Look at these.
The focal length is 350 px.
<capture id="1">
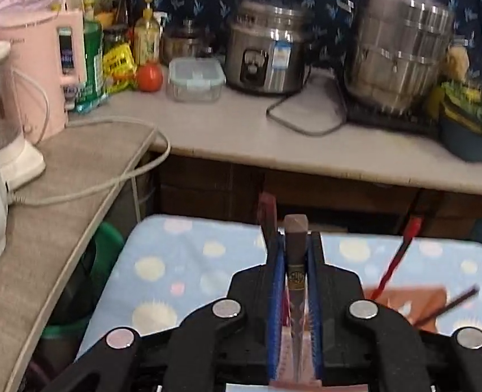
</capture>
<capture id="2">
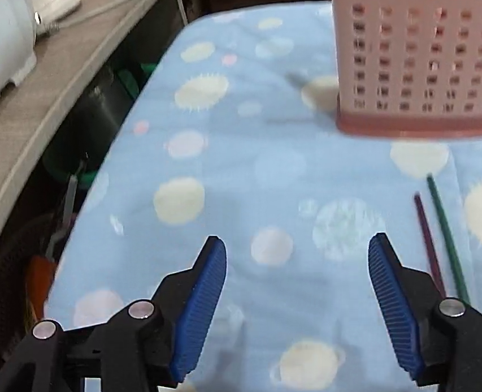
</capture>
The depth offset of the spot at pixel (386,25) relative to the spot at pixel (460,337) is 0.140 m.
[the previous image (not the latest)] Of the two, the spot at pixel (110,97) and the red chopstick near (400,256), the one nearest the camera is the red chopstick near (400,256).
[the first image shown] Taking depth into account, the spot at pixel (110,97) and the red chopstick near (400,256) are 0.832 m apart.
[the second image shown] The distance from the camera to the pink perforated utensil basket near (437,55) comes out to 0.203 m.
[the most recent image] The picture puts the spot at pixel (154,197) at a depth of 0.296 m.
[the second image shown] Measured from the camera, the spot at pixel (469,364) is 0.053 m away.
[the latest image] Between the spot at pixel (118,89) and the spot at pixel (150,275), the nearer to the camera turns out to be the spot at pixel (150,275).
